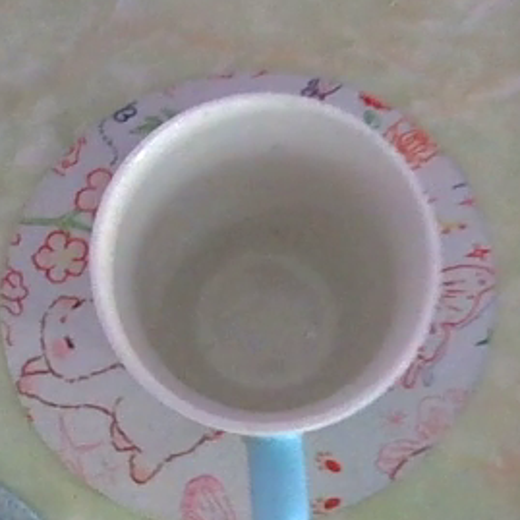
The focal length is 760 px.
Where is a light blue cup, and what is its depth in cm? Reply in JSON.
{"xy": [265, 263], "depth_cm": 28.5}
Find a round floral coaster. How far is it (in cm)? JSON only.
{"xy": [433, 389], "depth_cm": 28.2}
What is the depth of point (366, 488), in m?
0.272
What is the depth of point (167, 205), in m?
0.205
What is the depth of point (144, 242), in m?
0.204
